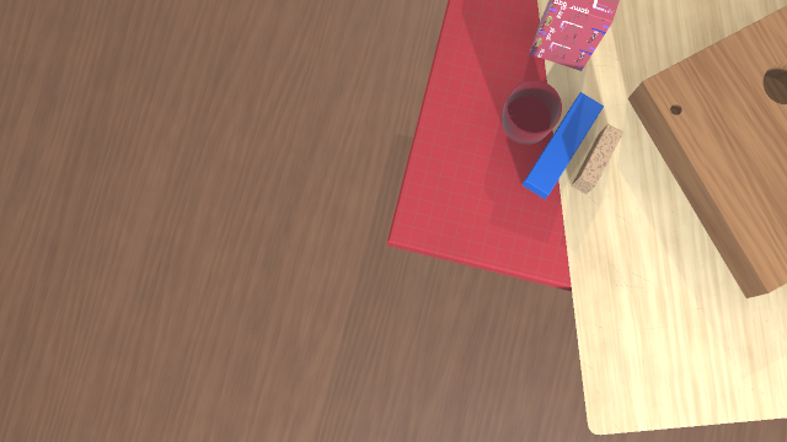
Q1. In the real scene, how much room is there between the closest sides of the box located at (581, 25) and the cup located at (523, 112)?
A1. 3.8 cm

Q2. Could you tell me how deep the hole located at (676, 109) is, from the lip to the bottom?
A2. 1.2 cm

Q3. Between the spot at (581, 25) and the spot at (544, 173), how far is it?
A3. 14.0 cm

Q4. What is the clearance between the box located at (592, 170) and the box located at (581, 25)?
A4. 6.4 cm

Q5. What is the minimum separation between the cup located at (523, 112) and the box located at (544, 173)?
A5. 0.4 cm

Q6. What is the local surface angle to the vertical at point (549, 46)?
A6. 0 degrees

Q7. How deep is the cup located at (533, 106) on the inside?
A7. 4.1 cm

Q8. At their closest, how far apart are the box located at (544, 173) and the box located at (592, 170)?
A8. 1.0 cm

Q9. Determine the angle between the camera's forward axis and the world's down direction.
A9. 9 degrees

